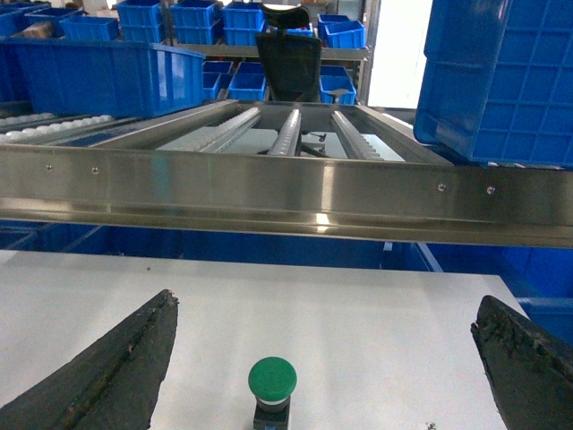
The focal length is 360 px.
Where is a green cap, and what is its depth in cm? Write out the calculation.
Position in the image: (273, 375)
Opposite edges: (248, 378), (296, 378)
Span in the image = 296 - 248 = 48 px
Physical span ≈ 3.7 cm
Distance from the camera = focal length × physical span / span in the image = 360 × 3.7 / 48 = 27.8 cm
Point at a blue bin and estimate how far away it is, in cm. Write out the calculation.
Position in the image: (156, 80)
Opposite edges: (25, 74), (202, 82)
Span in the image = √((202 - 25)² + (82 - 74)²) = 177 px
Physical span ≈ 48.5 cm
Distance from the camera = focal length × physical span / span in the image = 360 × 48.5 / 177 = 98.6 cm
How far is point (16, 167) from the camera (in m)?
0.419
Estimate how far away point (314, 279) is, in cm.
49.7
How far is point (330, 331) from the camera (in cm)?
41.8
